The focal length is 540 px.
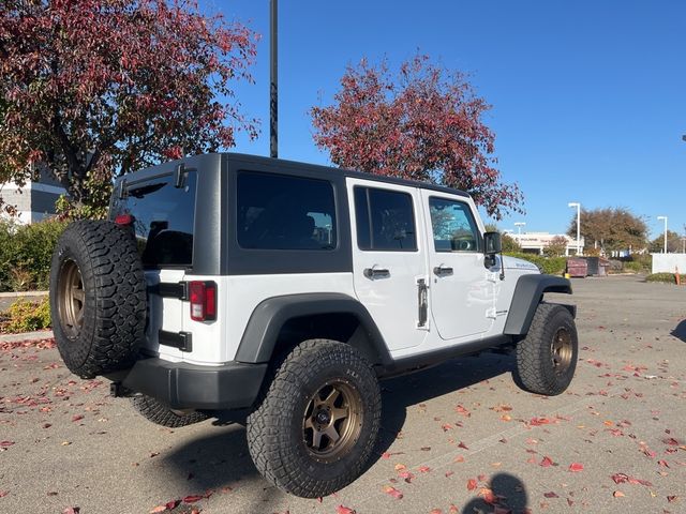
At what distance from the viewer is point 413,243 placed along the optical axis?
4.18 m

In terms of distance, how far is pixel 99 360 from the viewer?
10.1ft

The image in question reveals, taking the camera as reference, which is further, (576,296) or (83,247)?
(576,296)

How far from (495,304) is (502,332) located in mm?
318

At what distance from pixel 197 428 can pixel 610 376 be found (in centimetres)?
477

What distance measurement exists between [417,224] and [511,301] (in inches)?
61.4

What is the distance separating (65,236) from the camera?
3.31 metres

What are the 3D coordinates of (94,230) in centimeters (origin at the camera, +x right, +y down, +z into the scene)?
(-145, -15, 318)

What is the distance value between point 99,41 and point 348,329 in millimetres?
4457

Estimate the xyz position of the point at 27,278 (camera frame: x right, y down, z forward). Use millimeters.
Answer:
(-8085, 563, 13922)

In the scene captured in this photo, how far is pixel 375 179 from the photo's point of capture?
404 cm

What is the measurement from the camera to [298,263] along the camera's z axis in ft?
11.0

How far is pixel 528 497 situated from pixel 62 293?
321 centimetres

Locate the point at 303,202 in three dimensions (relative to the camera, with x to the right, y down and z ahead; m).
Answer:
(-0.26, -0.35, 3.56)

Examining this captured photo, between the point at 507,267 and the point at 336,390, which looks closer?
the point at 336,390

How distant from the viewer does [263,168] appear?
131 inches

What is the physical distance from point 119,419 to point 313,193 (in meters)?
2.80

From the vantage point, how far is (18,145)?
6312 mm

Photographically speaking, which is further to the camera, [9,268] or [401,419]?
[9,268]

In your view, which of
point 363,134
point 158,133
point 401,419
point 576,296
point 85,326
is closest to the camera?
point 85,326

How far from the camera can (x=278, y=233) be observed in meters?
3.36

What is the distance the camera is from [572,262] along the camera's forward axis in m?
31.1

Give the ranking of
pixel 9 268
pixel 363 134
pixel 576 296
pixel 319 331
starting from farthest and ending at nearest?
pixel 576 296, pixel 9 268, pixel 363 134, pixel 319 331
